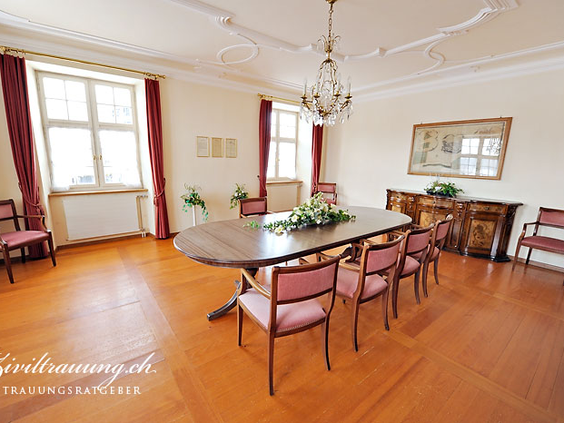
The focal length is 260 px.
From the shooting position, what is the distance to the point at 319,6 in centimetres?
242

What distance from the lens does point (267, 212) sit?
3864 millimetres

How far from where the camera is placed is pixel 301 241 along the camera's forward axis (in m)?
2.14

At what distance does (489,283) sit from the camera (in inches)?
128

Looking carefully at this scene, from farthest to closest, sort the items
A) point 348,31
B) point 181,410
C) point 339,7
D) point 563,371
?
point 348,31
point 339,7
point 563,371
point 181,410

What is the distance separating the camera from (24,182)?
10.4ft

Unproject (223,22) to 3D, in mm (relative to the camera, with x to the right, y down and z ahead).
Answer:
(-610, -1959, 2647)

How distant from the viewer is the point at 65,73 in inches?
140

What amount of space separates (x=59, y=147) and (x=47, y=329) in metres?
2.86

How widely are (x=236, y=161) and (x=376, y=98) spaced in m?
3.19

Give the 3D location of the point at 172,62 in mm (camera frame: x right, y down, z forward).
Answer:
(-1663, -2246, 3809)

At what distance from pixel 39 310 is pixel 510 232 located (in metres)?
5.96

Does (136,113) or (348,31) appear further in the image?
(136,113)

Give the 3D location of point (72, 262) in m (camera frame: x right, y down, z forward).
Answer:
(-2.82, 0.69, 3.34)

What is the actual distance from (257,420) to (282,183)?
500 centimetres

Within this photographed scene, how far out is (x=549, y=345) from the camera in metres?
2.20

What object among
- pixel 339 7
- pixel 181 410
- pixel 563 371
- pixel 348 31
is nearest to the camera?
pixel 181 410

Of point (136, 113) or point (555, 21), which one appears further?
point (136, 113)

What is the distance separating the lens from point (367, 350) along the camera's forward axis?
2029 mm

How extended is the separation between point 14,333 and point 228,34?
11.5 feet

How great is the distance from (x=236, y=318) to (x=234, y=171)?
3304 mm

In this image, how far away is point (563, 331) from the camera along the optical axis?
2.39 metres

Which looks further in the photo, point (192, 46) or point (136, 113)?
point (136, 113)
